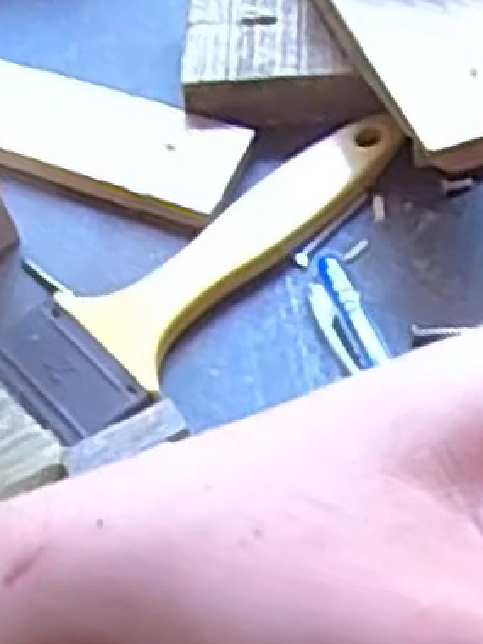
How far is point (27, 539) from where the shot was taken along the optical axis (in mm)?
185

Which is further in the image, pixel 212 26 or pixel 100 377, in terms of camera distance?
pixel 212 26

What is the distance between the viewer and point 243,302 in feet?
1.065

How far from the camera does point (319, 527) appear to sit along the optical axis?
0.531 ft

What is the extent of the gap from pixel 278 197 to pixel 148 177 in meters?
0.039

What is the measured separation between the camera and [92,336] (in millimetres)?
310

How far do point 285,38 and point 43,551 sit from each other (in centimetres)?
20.9

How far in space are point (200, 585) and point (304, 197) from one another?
18.5 cm

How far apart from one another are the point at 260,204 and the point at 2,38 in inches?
4.54

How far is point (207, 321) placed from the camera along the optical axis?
1.052 feet

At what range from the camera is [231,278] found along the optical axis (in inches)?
12.69

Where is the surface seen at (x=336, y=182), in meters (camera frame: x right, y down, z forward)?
(0.028, -0.040, 0.336)

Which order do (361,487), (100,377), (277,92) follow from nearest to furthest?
1. (361,487)
2. (100,377)
3. (277,92)

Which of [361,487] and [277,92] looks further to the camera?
[277,92]

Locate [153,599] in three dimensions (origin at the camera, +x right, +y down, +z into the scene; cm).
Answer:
(-1.4, 4.3, 17.1)

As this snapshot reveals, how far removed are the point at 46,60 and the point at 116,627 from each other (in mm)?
245

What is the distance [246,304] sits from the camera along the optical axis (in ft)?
1.064

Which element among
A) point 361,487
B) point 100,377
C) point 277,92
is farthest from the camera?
point 277,92

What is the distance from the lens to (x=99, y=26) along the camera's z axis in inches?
15.26

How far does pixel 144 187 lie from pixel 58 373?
67mm

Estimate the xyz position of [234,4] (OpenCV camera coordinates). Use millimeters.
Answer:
(-2, -94, 356)

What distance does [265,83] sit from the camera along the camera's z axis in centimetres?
34.4

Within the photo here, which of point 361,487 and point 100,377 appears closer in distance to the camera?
point 361,487
